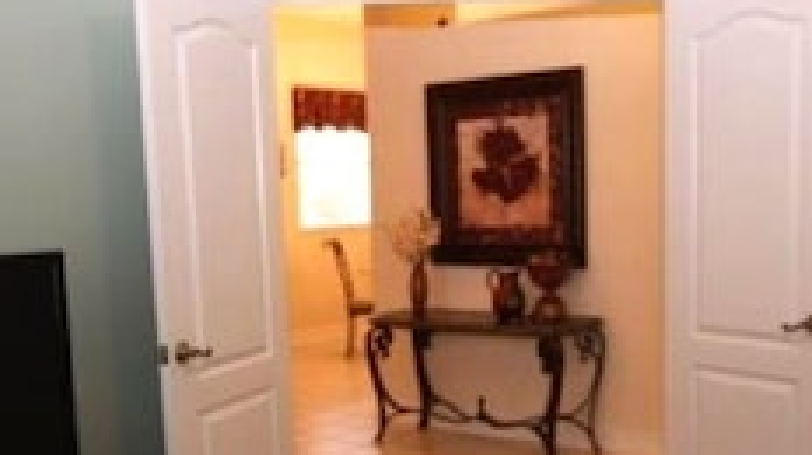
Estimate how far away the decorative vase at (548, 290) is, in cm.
493.8
